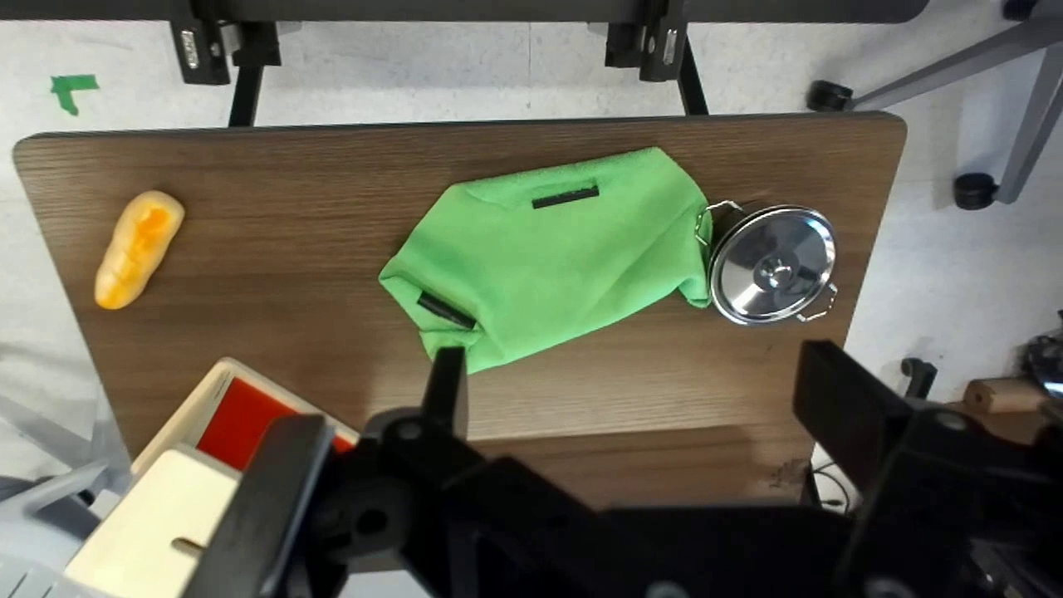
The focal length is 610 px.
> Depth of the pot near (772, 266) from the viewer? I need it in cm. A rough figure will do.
~44 centimetres
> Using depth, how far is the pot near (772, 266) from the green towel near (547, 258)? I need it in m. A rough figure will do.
~0.16 metres
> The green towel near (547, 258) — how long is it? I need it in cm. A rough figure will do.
~25 centimetres
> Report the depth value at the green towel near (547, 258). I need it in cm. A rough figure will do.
~46 centimetres
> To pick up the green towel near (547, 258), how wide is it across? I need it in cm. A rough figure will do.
~13 centimetres
